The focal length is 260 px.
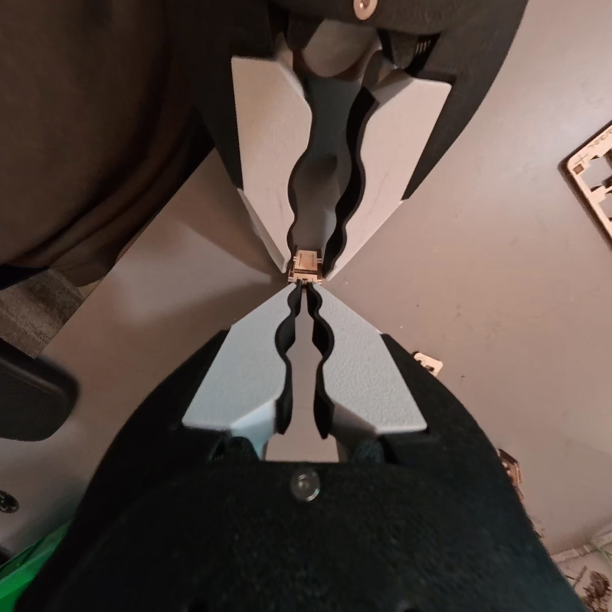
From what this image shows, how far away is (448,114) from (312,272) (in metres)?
0.094

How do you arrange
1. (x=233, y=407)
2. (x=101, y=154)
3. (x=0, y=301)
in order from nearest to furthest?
(x=233, y=407) → (x=101, y=154) → (x=0, y=301)

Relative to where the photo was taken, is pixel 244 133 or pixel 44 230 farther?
pixel 44 230

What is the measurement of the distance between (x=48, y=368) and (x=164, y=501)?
0.769 feet

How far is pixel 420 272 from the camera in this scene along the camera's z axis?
169mm

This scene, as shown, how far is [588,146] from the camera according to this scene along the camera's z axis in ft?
0.451

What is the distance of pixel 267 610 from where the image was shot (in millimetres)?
36

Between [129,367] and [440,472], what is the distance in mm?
227

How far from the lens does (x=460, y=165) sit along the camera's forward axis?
0.147 meters

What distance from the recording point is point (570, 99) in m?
0.134

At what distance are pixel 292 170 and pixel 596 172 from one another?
0.176 metres

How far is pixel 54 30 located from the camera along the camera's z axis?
0.117 m

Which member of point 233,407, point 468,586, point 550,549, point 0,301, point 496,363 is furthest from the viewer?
point 0,301

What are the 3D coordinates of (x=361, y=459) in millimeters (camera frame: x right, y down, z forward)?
(12, 34, 57)

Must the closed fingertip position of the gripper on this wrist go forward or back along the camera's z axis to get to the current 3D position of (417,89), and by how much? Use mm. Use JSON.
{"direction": "back", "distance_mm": 73}

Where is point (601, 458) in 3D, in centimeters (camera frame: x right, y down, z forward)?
(23.9, 12.3, 20.7)

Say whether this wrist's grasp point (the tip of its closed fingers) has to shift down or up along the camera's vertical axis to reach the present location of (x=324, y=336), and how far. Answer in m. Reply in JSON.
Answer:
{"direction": "down", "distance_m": 0.027}

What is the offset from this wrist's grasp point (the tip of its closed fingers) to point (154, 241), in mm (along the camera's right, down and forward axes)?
(-101, -29, 19)

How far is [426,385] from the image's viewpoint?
0.075 meters

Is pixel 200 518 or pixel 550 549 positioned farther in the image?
pixel 550 549

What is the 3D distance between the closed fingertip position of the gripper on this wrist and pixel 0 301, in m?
1.543

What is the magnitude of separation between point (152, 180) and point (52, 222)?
0.073 meters

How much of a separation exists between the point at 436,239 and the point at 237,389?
0.149 meters

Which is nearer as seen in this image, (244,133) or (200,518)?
(200,518)

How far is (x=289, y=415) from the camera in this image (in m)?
0.075

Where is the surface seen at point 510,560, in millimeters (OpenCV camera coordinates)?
(32, 40, 41)

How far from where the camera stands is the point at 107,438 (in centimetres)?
23.2
